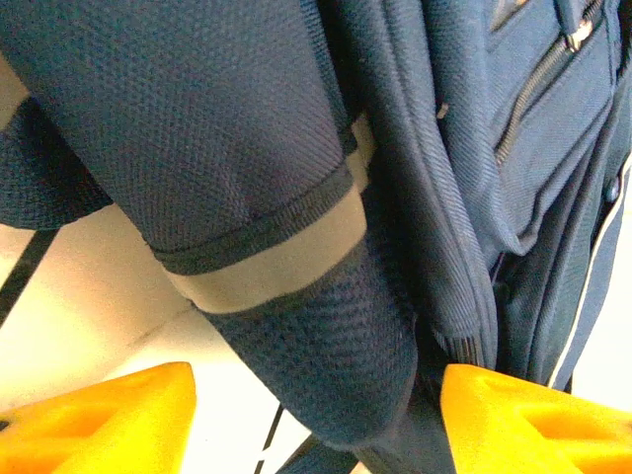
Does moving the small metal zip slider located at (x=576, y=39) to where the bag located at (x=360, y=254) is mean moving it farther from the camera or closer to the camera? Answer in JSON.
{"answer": "closer"}
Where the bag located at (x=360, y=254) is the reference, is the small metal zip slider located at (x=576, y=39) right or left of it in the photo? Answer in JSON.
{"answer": "right"}
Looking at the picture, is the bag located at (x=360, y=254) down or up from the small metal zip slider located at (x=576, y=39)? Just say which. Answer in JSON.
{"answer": "down"}
